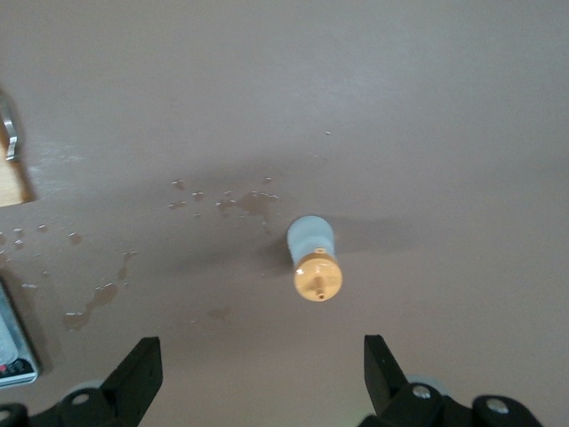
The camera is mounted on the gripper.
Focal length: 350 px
**Question:** How far does the bottle located at <313, 254> sit from the gripper fingertips? Reply in plain English.
**Answer:** The gap is 23.4 cm.

